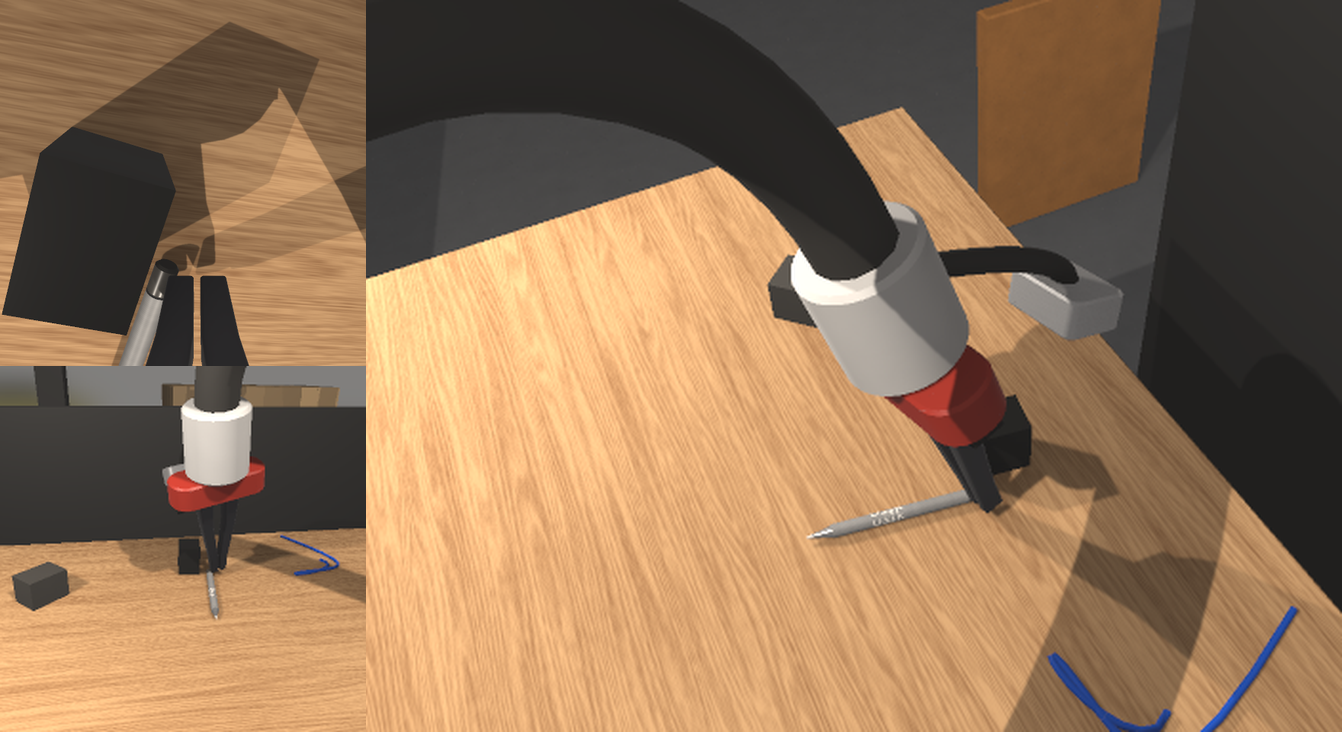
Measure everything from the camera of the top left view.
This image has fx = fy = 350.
the block near (89, 232) camera depth:
7 cm
point (343, 232) ↔ point (131, 77) distance:
9 cm
depth reading for point (343, 232):
13 cm
front-most of point (131, 77), point (338, 330):
point (131, 77)
lens-to-point (315, 116) distance:
11 cm
dist point (208, 126) to the block near (89, 232):
5 cm
farthest of point (208, 126) and point (261, 295):
point (261, 295)
point (97, 39) depth (from camera):
10 cm
